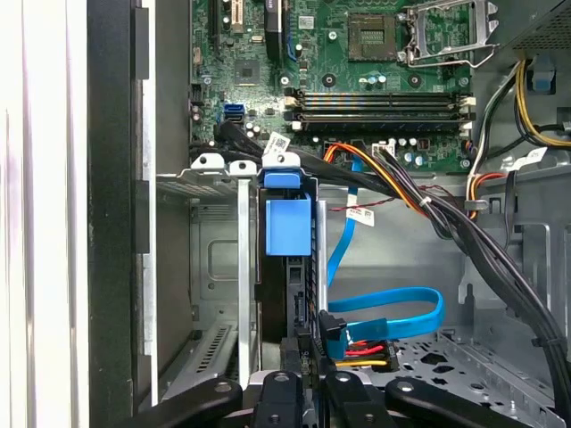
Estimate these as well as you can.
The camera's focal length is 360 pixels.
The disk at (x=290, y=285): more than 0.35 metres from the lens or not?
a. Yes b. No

b

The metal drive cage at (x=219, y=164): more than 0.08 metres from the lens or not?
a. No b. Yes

b

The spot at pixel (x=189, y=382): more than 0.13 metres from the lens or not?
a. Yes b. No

a

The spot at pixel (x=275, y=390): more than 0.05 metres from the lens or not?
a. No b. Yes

b

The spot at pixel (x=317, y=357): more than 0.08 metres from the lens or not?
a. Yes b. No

a

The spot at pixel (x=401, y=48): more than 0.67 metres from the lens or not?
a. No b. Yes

a

